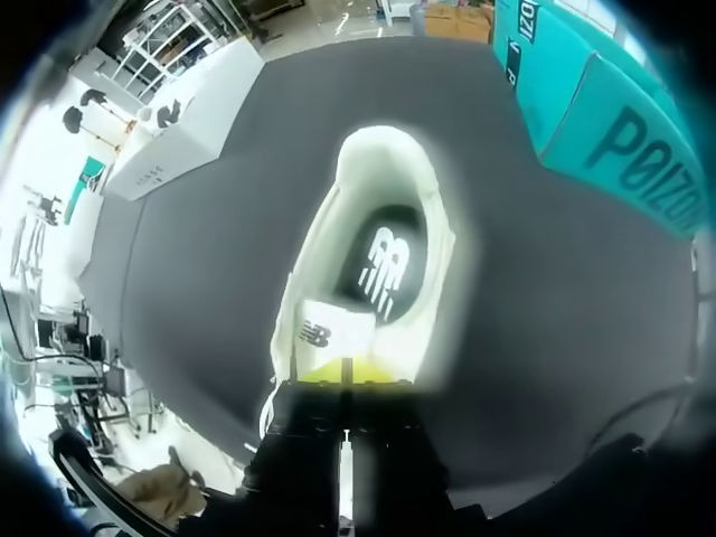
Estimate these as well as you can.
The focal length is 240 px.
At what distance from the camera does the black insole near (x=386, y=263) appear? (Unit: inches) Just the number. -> 6.3
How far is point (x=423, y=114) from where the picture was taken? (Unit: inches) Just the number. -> 8.6
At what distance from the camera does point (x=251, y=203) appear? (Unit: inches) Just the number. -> 10.0
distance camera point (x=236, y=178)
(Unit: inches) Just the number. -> 10.7
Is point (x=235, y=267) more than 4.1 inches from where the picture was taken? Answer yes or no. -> Yes
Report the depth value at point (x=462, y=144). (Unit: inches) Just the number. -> 7.9
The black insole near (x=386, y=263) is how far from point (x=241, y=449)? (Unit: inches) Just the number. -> 10.8
